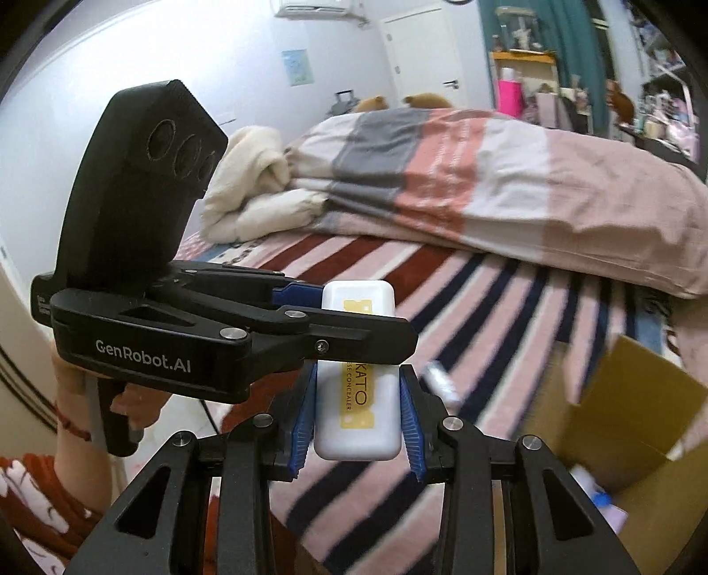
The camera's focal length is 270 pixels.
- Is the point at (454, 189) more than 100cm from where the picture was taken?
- no
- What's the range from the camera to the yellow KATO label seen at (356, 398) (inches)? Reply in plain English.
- Seen from the camera, the yellow KATO label seen at (356, 398) lies at a depth of 3.8in.
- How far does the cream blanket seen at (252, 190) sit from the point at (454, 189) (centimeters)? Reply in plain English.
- The distance from the point at (454, 189) to the cream blanket seen at (252, 190) is 55.1cm.
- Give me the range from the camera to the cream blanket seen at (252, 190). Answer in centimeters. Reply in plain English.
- The cream blanket seen at (252, 190) is at a depth of 71.2cm.
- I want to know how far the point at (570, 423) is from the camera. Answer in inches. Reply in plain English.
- The z-distance from the camera to the point at (570, 423) is 6.2in.
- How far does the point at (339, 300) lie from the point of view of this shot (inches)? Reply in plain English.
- The range from the camera to the point at (339, 300) is 4.9in.
